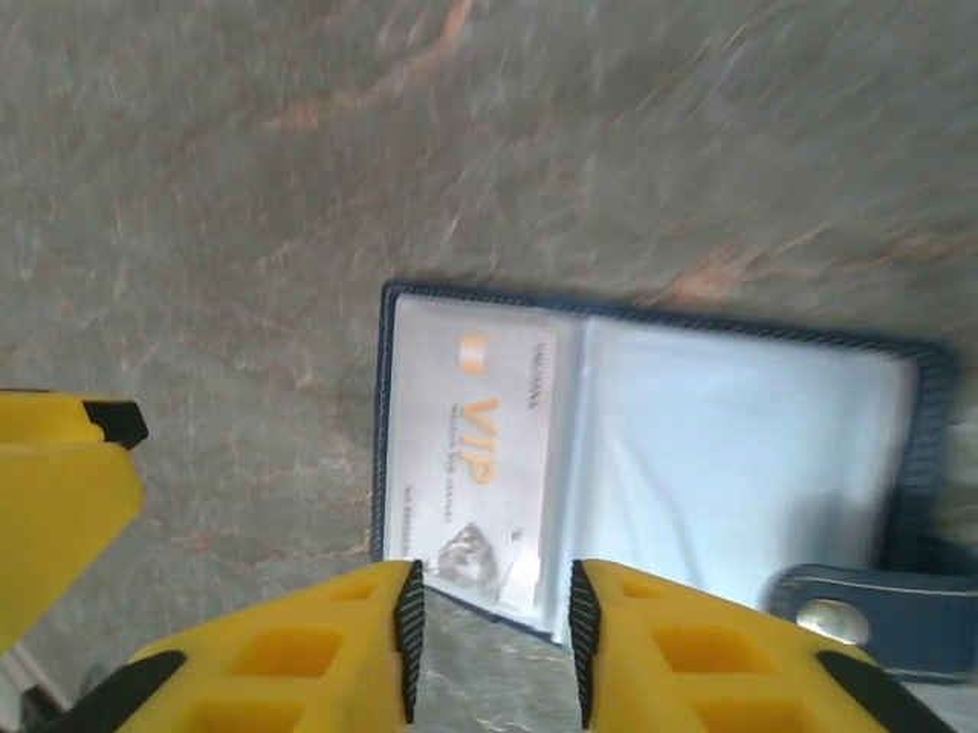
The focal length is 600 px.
How far left/right must the TCP travel to sit in line with the pale grey credit card at [469, 419]? In cm, please. Tell me briefly. Looks like 0.8 centimeters to the left.
The pale grey credit card at [469, 419]: how far in front of the fingers, along the direction the hand points? In cm, please. Tell me briefly. About 8.7 centimeters, forward only.
